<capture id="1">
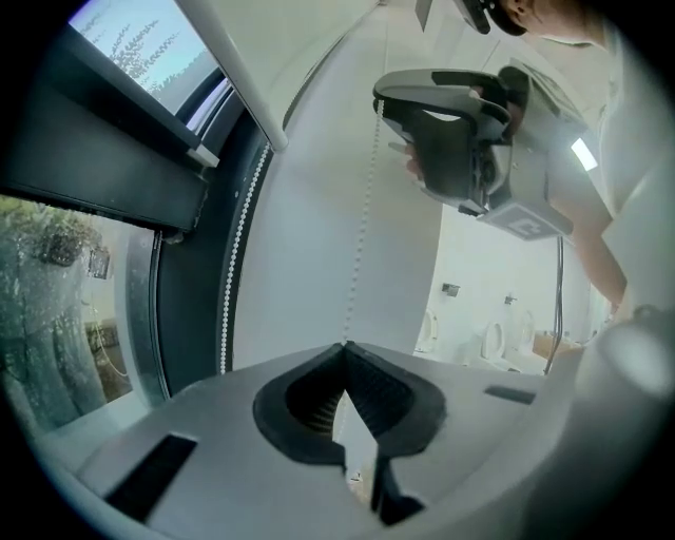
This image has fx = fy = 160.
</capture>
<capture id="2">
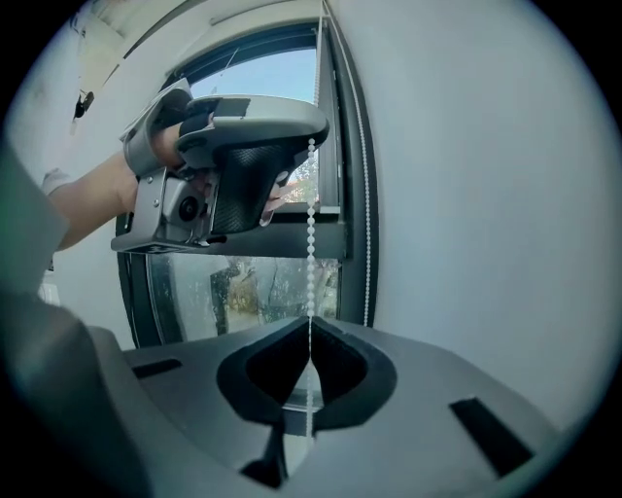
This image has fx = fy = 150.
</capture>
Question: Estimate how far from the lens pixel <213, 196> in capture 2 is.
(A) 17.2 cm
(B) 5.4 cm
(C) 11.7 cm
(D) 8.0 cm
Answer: (C) 11.7 cm

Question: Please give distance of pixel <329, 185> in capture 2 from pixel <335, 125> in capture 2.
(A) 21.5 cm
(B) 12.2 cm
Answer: (B) 12.2 cm

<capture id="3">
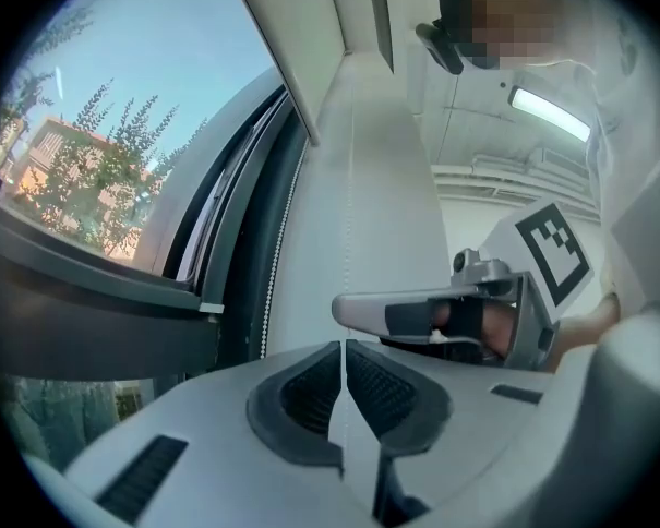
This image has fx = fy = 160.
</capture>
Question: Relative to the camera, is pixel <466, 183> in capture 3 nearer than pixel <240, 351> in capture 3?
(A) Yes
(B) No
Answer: (B) No

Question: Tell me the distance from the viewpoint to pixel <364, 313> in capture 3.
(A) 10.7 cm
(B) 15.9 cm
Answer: (A) 10.7 cm

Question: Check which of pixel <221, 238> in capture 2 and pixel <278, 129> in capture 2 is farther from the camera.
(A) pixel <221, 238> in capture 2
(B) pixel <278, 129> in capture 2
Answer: (A) pixel <221, 238> in capture 2

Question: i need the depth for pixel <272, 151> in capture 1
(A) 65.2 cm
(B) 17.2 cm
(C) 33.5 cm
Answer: (B) 17.2 cm

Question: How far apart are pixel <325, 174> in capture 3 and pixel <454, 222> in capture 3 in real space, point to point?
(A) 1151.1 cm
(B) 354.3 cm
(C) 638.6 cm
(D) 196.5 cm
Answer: (D) 196.5 cm

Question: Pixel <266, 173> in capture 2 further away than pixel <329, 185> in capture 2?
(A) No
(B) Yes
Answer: (A) No

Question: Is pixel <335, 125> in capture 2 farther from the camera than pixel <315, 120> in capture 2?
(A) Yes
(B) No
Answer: (A) Yes

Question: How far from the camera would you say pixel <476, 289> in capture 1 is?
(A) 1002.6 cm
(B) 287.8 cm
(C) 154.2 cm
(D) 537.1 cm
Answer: (C) 154.2 cm

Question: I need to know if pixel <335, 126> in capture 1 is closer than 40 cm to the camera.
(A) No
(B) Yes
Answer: (B) Yes

